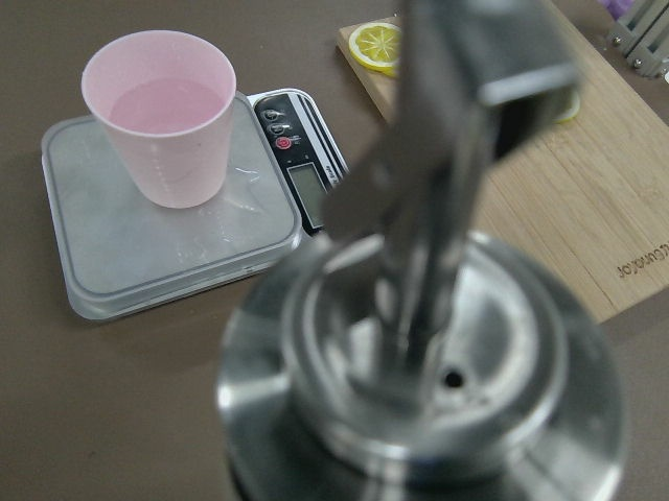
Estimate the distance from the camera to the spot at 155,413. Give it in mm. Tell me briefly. Somewhere near 290 mm.
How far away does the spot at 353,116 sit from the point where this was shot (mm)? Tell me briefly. Looks like 418 mm.
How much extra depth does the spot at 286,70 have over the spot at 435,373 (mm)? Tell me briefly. About 318 mm further away.
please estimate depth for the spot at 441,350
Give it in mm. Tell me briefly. Approximately 118 mm.
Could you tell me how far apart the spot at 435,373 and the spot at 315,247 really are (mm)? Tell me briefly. approx 53 mm
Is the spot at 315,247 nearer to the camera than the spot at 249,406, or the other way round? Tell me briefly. the spot at 249,406
